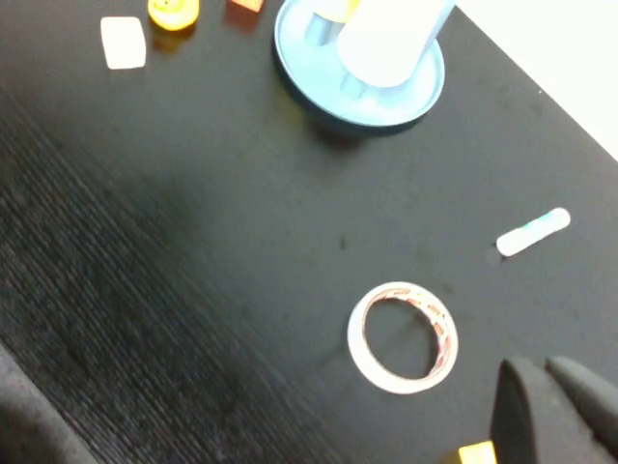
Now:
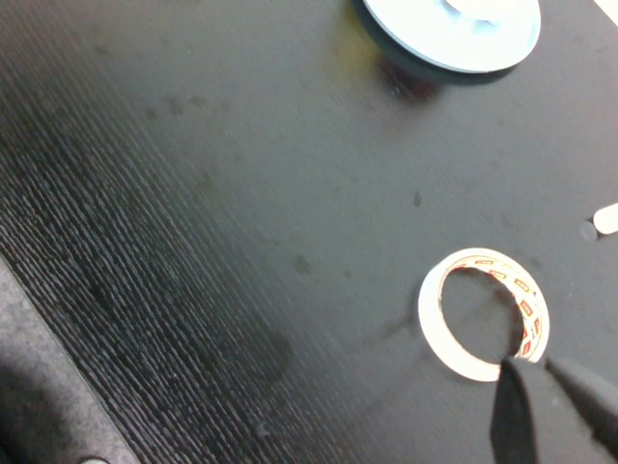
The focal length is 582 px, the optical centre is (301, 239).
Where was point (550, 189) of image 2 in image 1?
[459, 222]
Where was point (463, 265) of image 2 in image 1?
[383, 297]
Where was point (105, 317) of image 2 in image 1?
[82, 374]
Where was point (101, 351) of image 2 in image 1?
[81, 402]
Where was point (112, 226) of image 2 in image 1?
[82, 297]
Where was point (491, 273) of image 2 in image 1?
[408, 300]
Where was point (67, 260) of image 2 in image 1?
[46, 330]
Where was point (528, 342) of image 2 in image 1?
[441, 357]
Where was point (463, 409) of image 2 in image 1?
[388, 420]
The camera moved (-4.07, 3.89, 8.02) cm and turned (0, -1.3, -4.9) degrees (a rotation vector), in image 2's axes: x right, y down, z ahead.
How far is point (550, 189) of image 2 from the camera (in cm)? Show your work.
In image 1: (459, 222)
Lens distortion: small
With the camera's turn undone = (459, 222) rotated by (0, 1.3, 4.9) degrees = (474, 236)
Shift in x = 474 - 550 = -76 px
Pixels from centre = 474 - 301 = 173 px
Depth = (focal length * move right - pixels from centre * move ahead) / shift = (582 * (-4.07) - 173 * 8.02) / (-76) = (-2368.74 - 1387.46) / (-76) = -3756.2 / (-76) = 49.4 cm
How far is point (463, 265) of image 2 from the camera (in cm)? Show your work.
In image 1: (383, 297)
Lens distortion: small
With the camera's turn undone = (383, 297) rotated by (0, 1.3, 4.9) degrees = (391, 305)
Shift in x = 391 - 463 = -72 px
Pixels from centre = 391 - 301 = 90 px
Depth = (focal length * move right - pixels from centre * move ahead) / shift = (582 * (-4.07) - 90 * 8.02) / (-72) = (-2368.74 - 721.8) / (-72) = -3090.54 / (-72) = 42.9 cm
